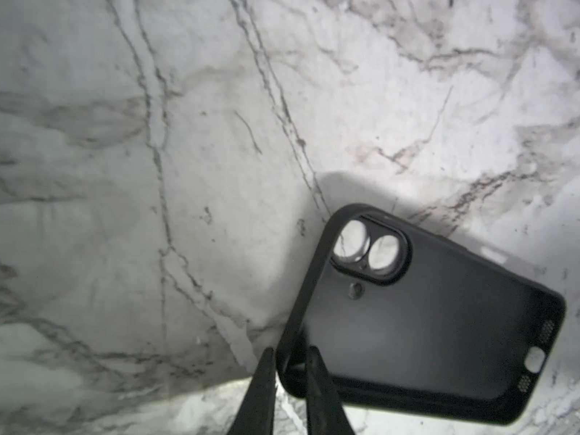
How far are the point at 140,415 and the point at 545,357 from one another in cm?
21.4

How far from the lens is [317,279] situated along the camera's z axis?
0.09 meters

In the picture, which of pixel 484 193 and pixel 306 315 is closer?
pixel 306 315

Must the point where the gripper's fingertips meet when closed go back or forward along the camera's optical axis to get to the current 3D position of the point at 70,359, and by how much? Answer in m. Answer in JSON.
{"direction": "back", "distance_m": 0.017}

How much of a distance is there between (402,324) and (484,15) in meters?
0.13

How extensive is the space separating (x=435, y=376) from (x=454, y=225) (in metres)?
0.07

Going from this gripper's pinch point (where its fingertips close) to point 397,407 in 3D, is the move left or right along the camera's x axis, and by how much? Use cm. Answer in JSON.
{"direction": "right", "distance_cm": 5.3}

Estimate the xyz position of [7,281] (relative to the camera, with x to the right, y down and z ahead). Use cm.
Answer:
(-8.1, 1.7, 6.9)

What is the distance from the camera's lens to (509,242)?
0.12 meters

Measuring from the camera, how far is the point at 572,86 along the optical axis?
122mm

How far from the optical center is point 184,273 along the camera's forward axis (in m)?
0.08

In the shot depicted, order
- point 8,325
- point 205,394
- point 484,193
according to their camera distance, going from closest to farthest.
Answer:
point 8,325 < point 205,394 < point 484,193

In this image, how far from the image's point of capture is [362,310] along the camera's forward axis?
0.343ft

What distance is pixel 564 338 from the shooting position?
0.15 metres

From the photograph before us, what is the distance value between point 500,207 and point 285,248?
0.11 metres

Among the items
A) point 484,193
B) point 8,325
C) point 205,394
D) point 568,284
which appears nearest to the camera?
point 8,325

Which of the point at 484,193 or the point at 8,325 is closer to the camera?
the point at 8,325

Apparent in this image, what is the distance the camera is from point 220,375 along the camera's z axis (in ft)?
0.30

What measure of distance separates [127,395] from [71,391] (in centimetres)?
1.6

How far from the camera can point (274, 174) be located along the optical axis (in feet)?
0.29

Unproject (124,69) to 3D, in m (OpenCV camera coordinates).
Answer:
(-0.048, -0.040, 0.071)

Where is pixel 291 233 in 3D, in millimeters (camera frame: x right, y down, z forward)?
(1, 6, 92)

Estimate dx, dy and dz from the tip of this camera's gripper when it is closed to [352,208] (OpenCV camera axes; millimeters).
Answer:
(26, -56, 1)

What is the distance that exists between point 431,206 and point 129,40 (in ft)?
0.40

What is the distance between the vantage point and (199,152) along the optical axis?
0.08 meters

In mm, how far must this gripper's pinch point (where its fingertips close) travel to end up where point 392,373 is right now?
57
